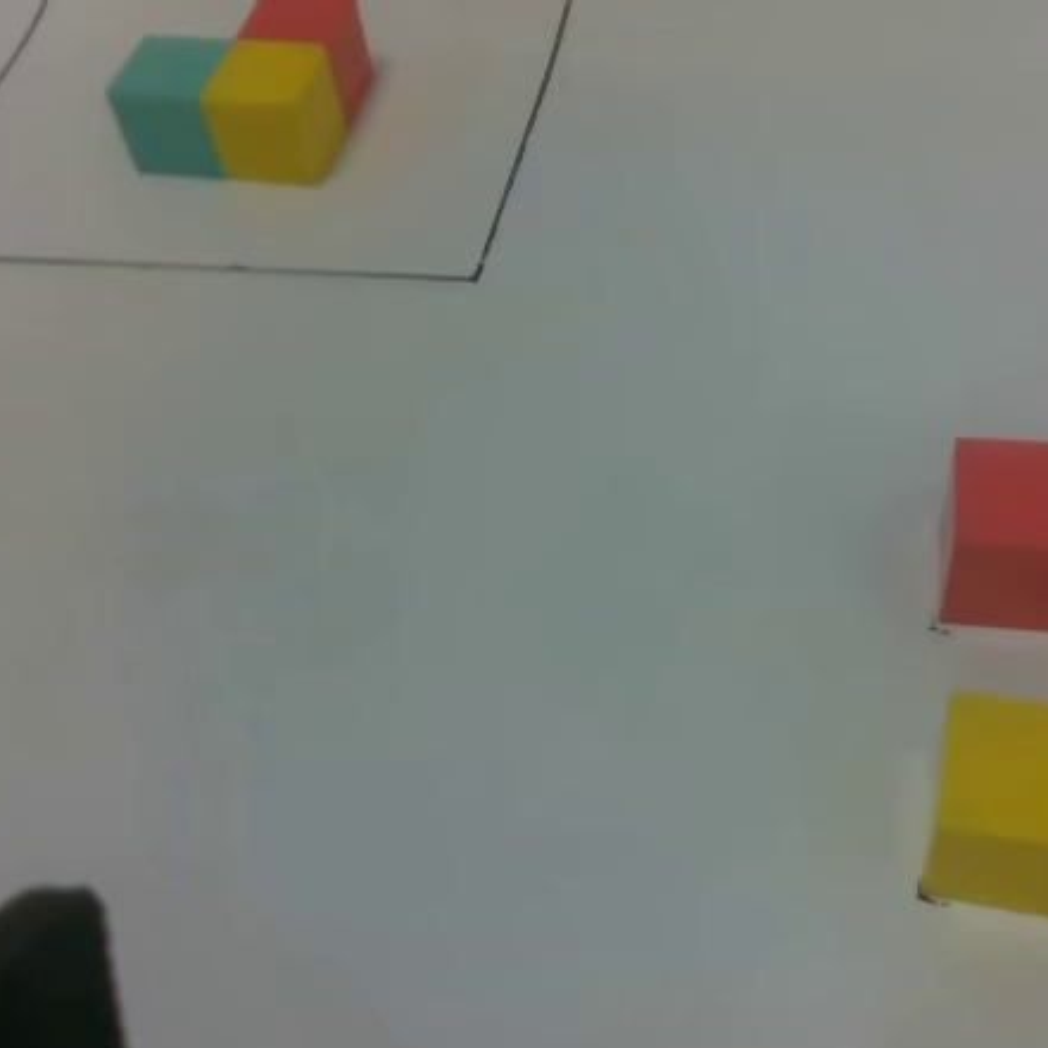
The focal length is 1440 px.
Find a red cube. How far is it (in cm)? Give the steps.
Pixel: (1023, 533)
Edges: (1018, 627), (1032, 440)
Apparent size = √((1032 − 1018)² + (627 − 440)²) = 188 px
Physical size ≈ 5.5 cm
Depth = focal length × physical size ÷ apparent size = 1440 × 5.5 ÷ 188 = 42.1 cm
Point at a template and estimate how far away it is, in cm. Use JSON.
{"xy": [245, 96], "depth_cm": 57.1}
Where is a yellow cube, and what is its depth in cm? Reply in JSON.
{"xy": [1023, 804], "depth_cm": 35.4}
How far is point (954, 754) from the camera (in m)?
0.363
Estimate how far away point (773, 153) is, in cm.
59.0
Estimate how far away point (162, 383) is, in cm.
53.2
